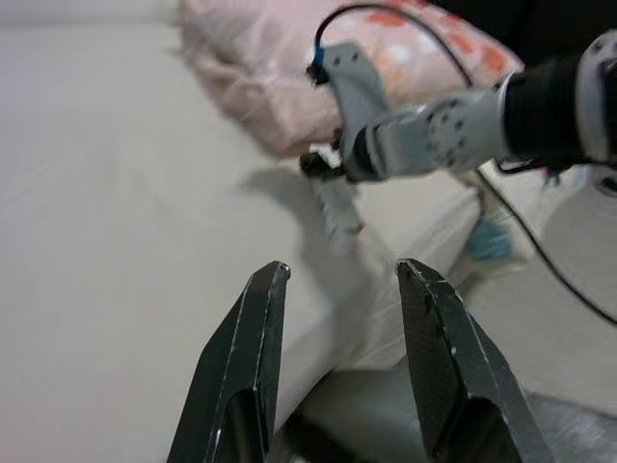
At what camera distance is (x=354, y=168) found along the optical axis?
36.2 centimetres

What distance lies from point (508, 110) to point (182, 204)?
311 millimetres

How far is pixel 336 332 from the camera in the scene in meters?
0.344

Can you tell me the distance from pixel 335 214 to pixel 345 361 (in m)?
0.148

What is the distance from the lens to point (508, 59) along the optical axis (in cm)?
68.8

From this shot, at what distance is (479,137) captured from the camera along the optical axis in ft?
0.839

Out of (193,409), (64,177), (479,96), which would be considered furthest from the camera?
(64,177)

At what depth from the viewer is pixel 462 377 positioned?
68 mm

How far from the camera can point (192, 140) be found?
0.497 metres

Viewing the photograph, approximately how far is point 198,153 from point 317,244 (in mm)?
197

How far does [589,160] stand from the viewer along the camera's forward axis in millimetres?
221

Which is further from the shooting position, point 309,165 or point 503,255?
point 503,255

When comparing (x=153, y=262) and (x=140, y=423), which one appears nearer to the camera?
(x=140, y=423)

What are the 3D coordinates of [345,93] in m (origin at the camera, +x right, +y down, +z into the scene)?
(0.033, -0.128, 0.359)

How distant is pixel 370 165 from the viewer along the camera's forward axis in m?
0.344

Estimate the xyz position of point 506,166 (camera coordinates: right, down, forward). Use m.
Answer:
(0.148, -0.050, 0.293)

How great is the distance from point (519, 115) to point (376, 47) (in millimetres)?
361

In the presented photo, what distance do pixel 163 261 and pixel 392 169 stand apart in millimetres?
219

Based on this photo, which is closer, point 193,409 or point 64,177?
point 193,409

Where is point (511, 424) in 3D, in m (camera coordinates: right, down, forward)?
(0.031, 0.030, 0.061)

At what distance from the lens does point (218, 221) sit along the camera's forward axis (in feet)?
1.307

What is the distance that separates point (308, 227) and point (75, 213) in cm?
23.2

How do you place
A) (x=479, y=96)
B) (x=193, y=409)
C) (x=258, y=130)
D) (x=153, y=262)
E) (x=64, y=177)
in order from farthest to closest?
(x=258, y=130) → (x=64, y=177) → (x=153, y=262) → (x=479, y=96) → (x=193, y=409)
